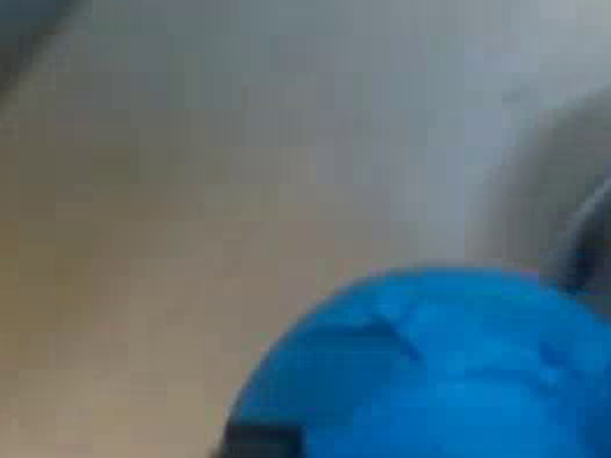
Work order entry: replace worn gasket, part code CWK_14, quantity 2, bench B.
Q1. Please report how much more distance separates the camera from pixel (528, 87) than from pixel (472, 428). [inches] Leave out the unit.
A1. 4.7

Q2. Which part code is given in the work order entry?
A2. The part code given is CWK_14.

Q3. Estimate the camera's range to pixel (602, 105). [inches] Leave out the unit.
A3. 9.3

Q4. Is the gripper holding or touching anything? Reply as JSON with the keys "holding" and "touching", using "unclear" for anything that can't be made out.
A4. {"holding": "unclear", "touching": "unclear"}

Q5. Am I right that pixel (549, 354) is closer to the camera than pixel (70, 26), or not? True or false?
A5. True

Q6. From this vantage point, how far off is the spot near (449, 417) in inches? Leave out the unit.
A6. 4.7

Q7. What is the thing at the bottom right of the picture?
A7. It is a rounded, bright blue object with some darker creases or marks on it, but exactly what it is isn't clear.

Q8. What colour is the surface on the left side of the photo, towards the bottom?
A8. Tan or beige

